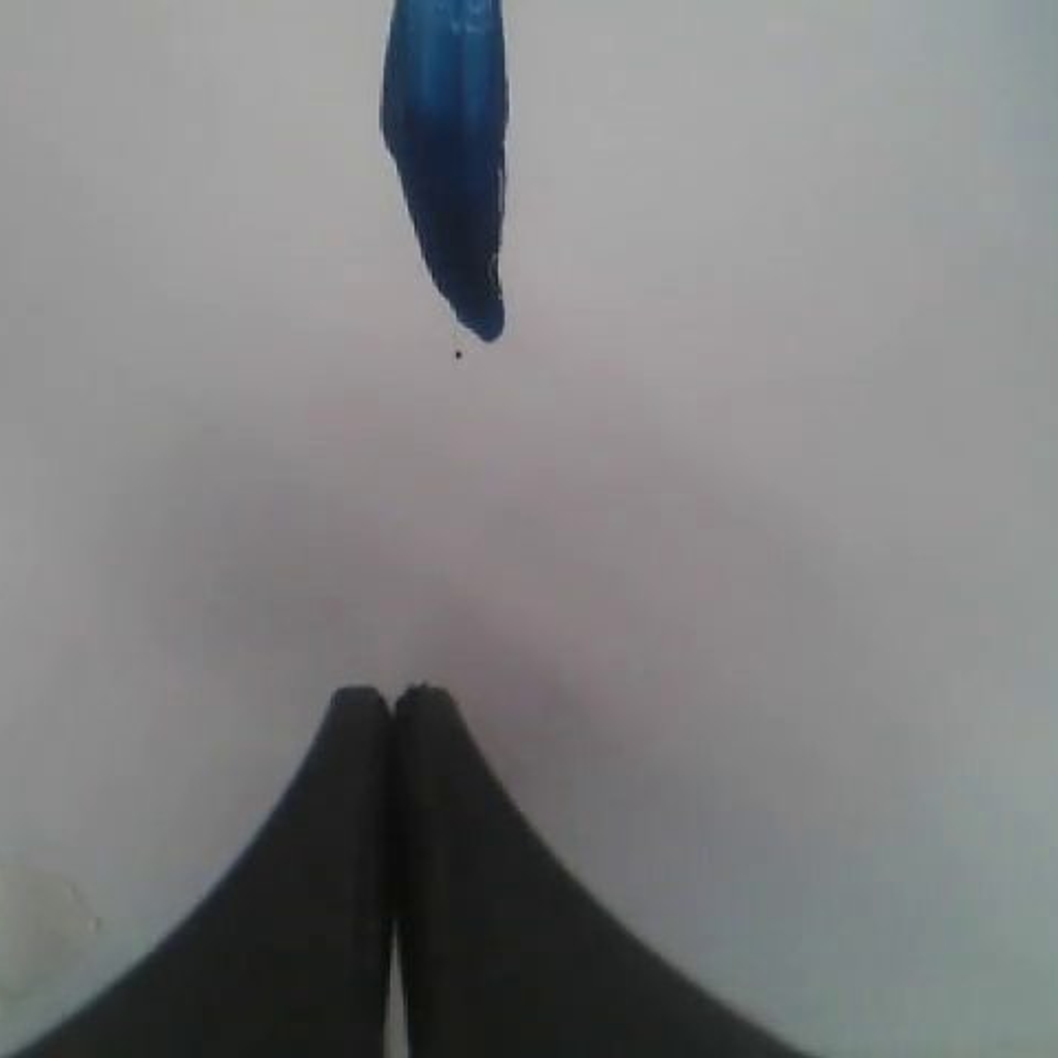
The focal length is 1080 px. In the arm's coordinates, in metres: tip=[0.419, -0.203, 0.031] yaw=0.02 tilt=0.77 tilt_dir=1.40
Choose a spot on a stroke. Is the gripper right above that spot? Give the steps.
Stroke: at (450, 146)
Spot straight below the gripper: (372, 782)
Error right in the image ≈ 0.011 m
Error up in the image ≈ 0.094 m
Image right, in the arm's axes = (cos(yaw), sin(yaw)) = (cos(0.02), sin(0.02)) = (1.000, 0.020)
Image up, in the arm's axes = (-sin(yaw), cos(yaw)) = (-0.020, 1.000)
Move = error right × image right + error up × image up = 0.011 × (1.000, 0.020) + 0.094 × (-0.020, 1.000) = (0.009, 0.094) m
Goal = tip + move = (0.419, -0.203) + (0.009, 0.094) = (0.428, -0.109) m
Distance to move = √(0.009² + 0.094²) = 0.094 m
Lined up (within 0.02 m)? 0.094 ≥ 0.02, so no
